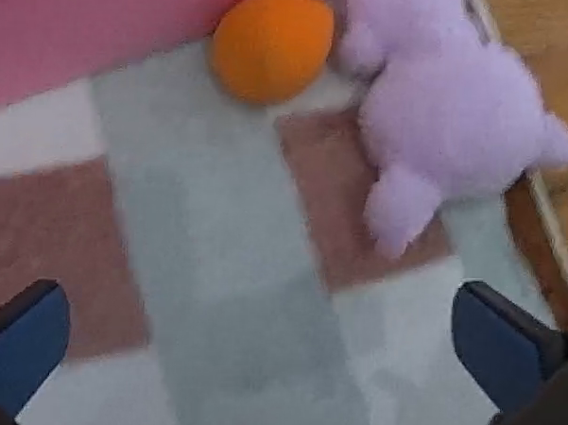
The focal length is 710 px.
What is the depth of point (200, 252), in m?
0.240
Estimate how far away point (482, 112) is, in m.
0.246
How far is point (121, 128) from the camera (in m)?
0.251
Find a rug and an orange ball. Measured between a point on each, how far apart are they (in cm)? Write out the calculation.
Rug: at (155, 149), depth ≈ 25.1 cm
Orange ball: at (273, 45), depth ≈ 24.3 cm
Gap across the image ≈ 5.6 cm
Depth gap = 25.1 - 24.3 = 0.8 cm
Distance = √(gap across the image² + depth gap²) = √(5.6² + 0.8²) = 5.7 cm
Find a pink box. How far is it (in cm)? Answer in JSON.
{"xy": [23, 26], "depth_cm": 20.3}
